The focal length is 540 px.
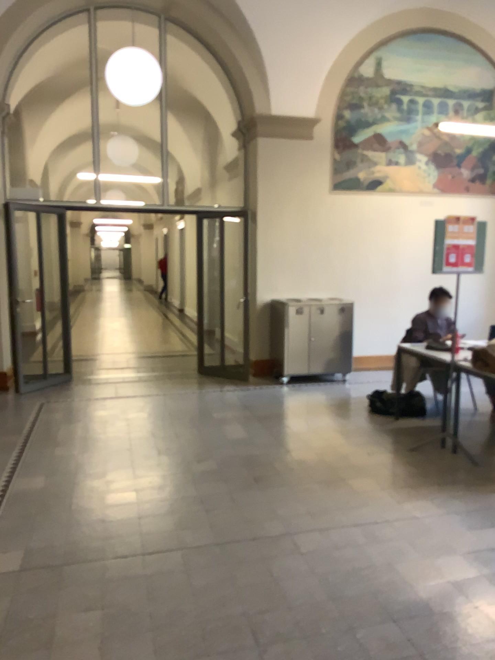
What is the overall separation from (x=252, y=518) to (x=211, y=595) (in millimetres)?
763

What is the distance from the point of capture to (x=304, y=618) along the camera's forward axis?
91.6 inches

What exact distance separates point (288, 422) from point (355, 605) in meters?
2.56

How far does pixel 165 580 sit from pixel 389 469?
6.41 ft

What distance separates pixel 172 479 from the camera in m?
3.74

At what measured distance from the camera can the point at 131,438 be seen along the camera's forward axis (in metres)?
4.52

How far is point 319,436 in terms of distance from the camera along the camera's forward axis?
4.62 metres

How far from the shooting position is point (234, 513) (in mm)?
3273

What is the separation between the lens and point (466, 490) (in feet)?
11.8

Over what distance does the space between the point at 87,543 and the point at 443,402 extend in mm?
2873

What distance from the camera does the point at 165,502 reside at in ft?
11.1

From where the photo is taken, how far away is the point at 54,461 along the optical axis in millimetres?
4043

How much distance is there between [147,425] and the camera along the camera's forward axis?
4.82 meters

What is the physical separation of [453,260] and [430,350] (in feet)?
3.03

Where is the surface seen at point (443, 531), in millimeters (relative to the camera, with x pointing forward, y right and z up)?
(3047, 1102, -1166)

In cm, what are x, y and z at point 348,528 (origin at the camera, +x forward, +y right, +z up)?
(308, 57, -116)

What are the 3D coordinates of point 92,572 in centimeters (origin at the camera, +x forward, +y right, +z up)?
(266, -75, -122)
